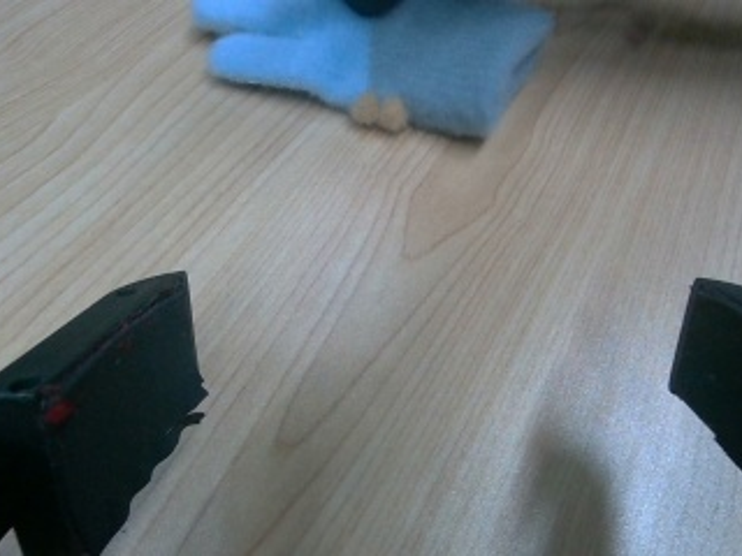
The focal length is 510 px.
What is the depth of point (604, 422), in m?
0.114
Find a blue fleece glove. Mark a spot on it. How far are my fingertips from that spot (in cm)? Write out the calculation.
Where the fingertips would meet: pixel (430, 311), depth ~ 11.4 cm
Blue fleece glove: pixel (425, 66), depth ~ 16.0 cm
Forward = object depth - fingertip depth = 16.0 - 11.4 = 4.6 cm
Right of the fingertips ~ 0.3 cm
Down from the fingertips ~ -7.5 cm
Distance = sqrt(forward**2 + right**2 + down**2) = sqrt(4.6**2 + 0.3**2 + (-7.5)**2) = 8.8 cm
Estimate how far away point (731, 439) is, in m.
0.078
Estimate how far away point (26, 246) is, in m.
0.138
